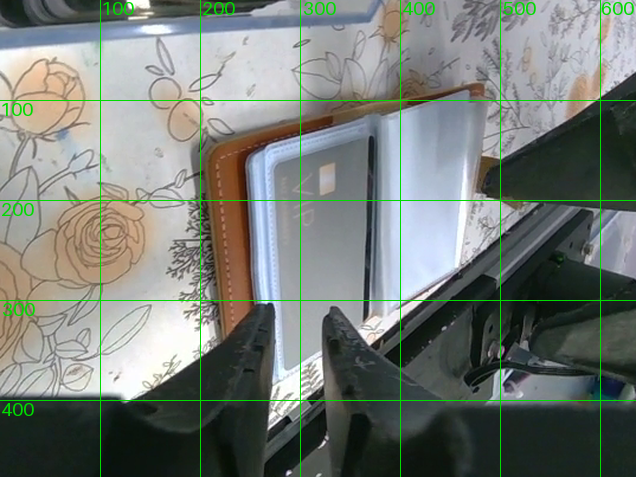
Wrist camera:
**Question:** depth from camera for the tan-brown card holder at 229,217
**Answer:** 16.5 centimetres

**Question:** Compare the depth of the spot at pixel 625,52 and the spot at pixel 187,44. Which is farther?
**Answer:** The spot at pixel 625,52

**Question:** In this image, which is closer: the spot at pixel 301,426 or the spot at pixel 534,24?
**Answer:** The spot at pixel 301,426

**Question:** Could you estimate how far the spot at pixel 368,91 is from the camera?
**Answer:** 20.8 centimetres

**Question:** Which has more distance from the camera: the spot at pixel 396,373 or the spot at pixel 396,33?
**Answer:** The spot at pixel 396,33

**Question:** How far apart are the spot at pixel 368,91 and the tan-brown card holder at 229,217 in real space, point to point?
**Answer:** 8.4 centimetres

